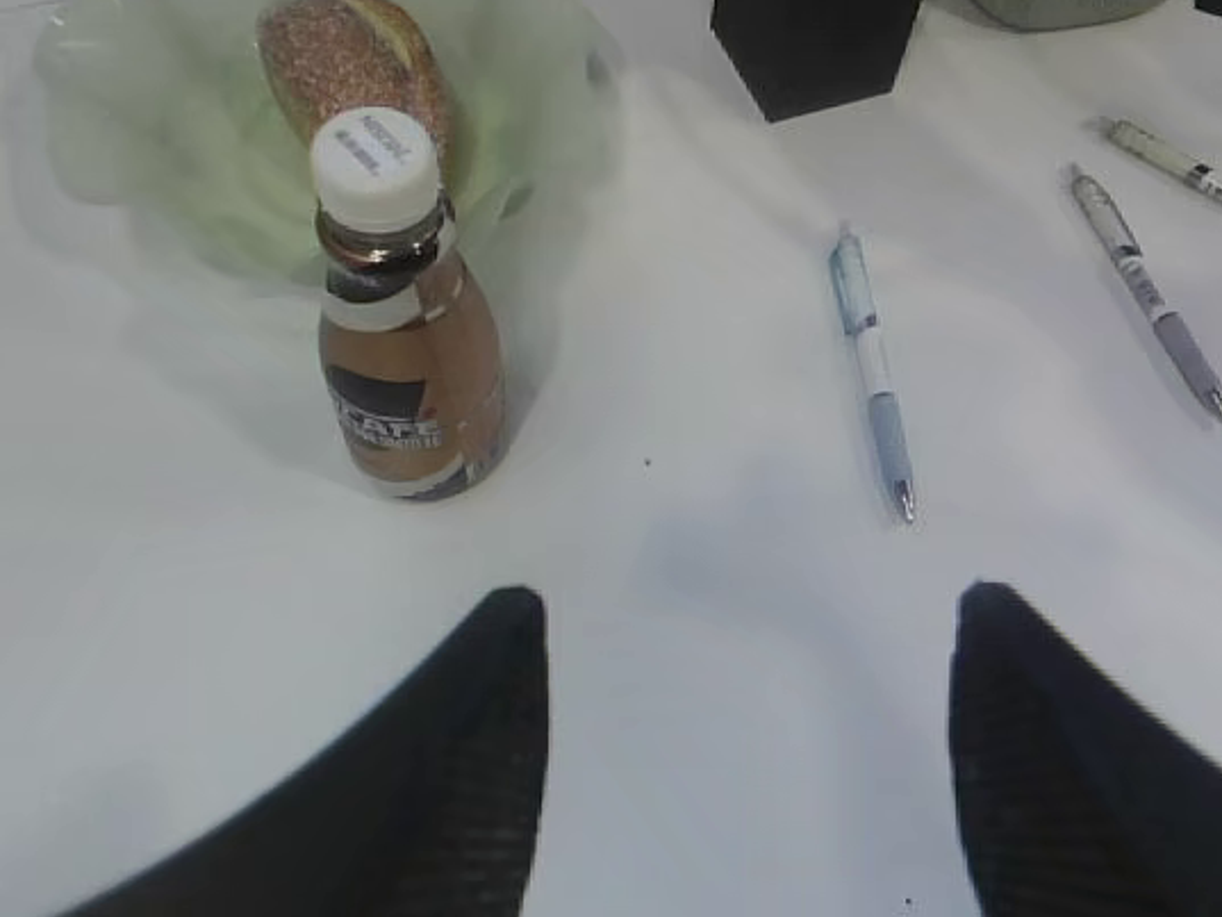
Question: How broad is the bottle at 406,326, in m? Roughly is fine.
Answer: Maybe 0.05 m.

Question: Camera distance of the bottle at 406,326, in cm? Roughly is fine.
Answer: The bottle at 406,326 sits about 33 cm away.

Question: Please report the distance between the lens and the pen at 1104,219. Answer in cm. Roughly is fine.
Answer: Maybe 54 cm.

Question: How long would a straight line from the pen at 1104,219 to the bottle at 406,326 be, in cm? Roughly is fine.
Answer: Roughly 35 cm in a straight line.

